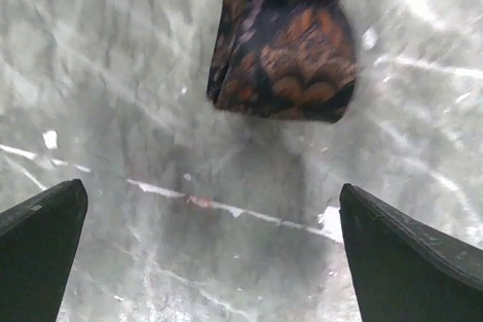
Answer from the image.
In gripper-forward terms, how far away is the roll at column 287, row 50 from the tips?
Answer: 3.5 cm
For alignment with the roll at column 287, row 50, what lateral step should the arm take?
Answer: Right 2.5 cm
